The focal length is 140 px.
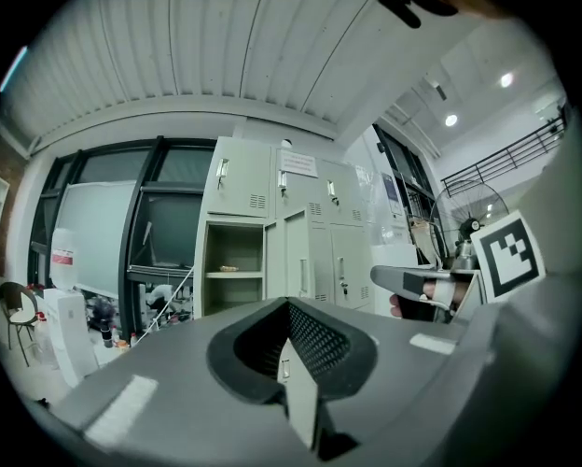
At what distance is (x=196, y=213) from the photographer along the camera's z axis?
4.004 ft

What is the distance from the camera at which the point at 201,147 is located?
1.365m

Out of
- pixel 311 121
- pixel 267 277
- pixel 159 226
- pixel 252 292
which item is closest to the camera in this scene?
pixel 267 277

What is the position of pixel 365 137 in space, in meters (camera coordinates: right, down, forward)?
(1.277, -1.650, 1.978)

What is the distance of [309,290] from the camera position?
0.357 metres

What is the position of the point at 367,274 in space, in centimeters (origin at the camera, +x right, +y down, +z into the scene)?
(44.5, 23.6, 73.8)

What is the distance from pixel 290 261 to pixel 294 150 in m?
0.653

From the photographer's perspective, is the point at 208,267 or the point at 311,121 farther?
the point at 311,121

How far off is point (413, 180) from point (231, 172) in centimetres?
439.7

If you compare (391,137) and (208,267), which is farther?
(391,137)

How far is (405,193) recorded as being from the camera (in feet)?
8.533

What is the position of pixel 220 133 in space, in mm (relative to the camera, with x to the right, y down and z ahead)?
(-794, -1131, 1287)

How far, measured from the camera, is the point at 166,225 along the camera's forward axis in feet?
3.637

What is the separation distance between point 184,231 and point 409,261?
1947 mm

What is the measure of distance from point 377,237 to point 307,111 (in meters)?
1.636

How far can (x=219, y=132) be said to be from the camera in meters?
1.273

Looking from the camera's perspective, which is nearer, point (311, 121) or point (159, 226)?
point (159, 226)

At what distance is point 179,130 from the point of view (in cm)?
111.6

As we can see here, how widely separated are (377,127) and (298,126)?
126.43 inches

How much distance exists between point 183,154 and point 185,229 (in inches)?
37.26

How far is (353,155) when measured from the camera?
169.6cm

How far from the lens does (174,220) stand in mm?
1141

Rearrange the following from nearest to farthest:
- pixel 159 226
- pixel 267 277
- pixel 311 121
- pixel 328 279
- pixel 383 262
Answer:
pixel 267 277 < pixel 328 279 < pixel 383 262 < pixel 159 226 < pixel 311 121
